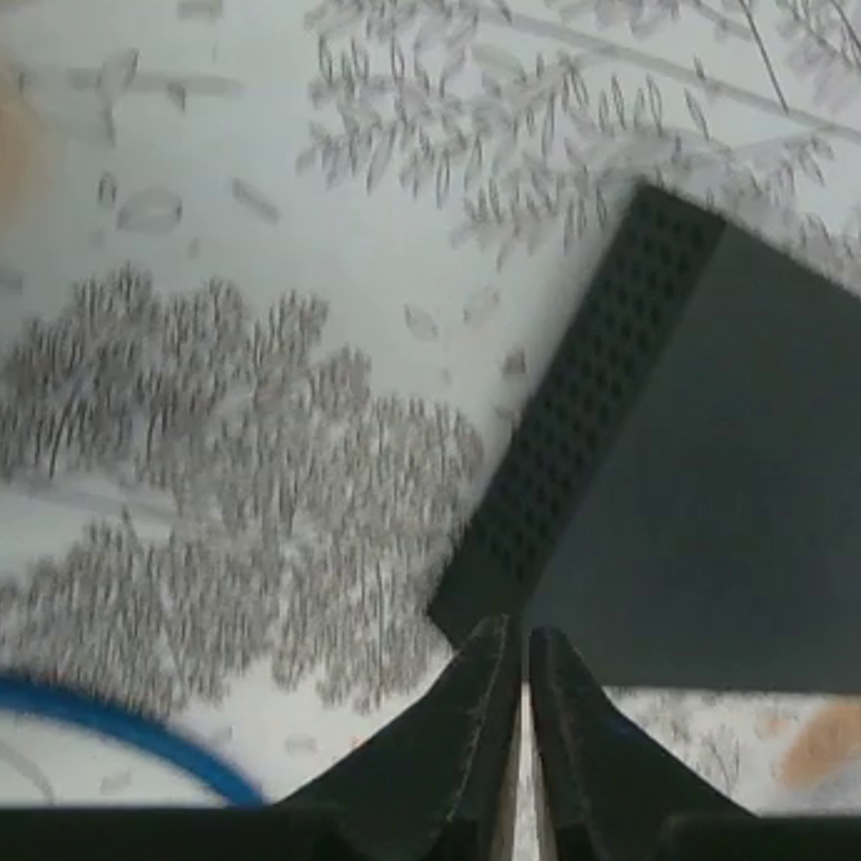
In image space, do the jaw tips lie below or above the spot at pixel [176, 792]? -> above
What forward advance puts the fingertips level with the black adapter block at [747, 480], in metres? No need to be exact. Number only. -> 0.06
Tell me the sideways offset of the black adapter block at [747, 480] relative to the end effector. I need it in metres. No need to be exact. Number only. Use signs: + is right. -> 0.05
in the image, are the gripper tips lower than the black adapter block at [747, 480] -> yes
